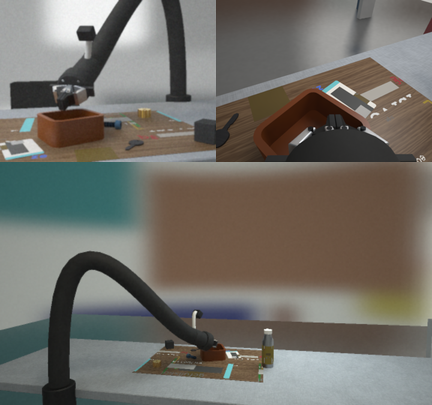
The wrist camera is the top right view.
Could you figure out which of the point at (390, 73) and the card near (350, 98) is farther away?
point at (390, 73)
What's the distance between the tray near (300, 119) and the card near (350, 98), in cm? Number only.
9.0
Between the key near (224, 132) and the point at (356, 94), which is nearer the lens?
key near (224, 132)
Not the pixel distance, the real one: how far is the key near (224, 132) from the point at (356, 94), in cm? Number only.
20.2
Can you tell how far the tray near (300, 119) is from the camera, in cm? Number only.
21.5
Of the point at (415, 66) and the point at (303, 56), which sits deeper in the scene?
point at (303, 56)
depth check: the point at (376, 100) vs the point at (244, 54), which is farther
point at (244, 54)
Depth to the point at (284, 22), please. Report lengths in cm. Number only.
249.5
